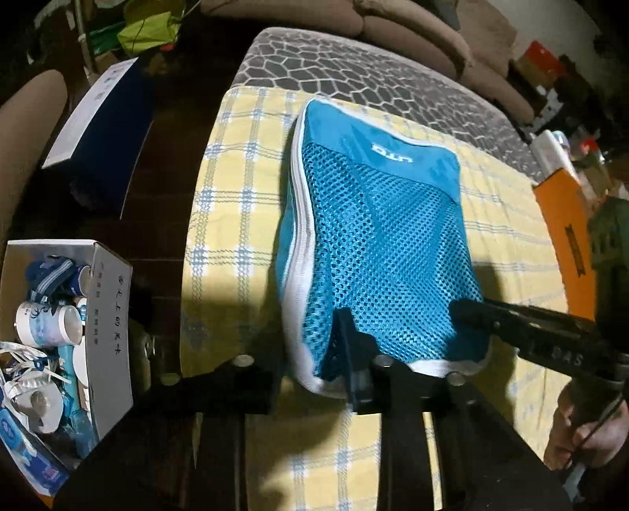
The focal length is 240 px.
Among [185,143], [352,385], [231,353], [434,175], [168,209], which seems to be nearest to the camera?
[352,385]

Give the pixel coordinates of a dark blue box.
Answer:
(98, 133)

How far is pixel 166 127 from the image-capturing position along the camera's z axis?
2.055 ft

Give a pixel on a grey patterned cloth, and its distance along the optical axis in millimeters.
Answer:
(373,74), 289 millimeters

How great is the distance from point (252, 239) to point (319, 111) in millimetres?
114

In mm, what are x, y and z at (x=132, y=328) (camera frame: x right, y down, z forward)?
(-359, 150, 369)

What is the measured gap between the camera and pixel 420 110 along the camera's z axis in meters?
0.280

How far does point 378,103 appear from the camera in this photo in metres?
0.255

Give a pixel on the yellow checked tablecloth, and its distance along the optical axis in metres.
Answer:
[243,204], 0.158 metres

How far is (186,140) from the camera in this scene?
627 mm

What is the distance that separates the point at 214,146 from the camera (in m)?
0.168

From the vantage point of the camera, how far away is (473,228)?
8.46 inches

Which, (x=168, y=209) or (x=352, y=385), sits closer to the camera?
(x=352, y=385)

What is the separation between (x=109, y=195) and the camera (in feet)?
1.431

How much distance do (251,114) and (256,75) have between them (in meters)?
0.090

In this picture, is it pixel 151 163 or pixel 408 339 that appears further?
pixel 151 163

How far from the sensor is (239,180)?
0.537 ft

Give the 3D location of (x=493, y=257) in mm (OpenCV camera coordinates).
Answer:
(194, 4, 210)

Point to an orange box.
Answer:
(566, 236)

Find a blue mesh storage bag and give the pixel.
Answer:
(377, 244)

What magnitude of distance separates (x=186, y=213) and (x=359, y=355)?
594 mm

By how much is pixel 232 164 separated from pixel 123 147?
23.26 inches
